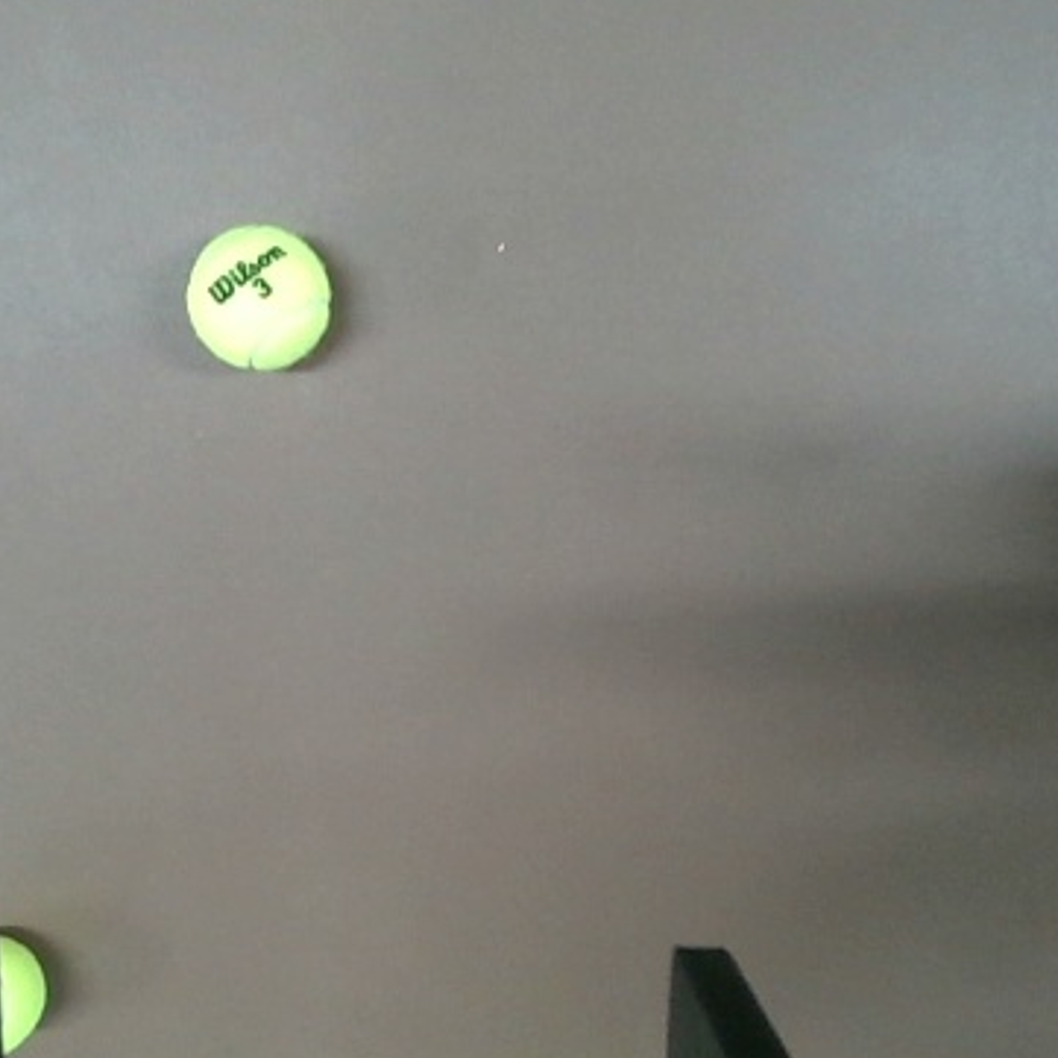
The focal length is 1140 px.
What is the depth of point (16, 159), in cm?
56.8
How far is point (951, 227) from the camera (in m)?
0.57
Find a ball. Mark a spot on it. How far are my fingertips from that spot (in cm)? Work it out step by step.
Where the fingertips would meet: at (336, 1010), depth ~ 16.4 cm
Ball: at (259, 297), depth ~ 52.5 cm
Ahead = object depth - fingertip depth = 52.5 - 16.4 = 36.1 cm
Right of the fingertips ~ -5.8 cm
Down from the fingertips ~ -19.3 cm
Total distance = sqrt(ahead**2 + right**2 + down**2) = sqrt(36.1**2 + (-5.8)**2 + (-19.3)**2) = 41.3 cm
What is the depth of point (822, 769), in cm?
63.7
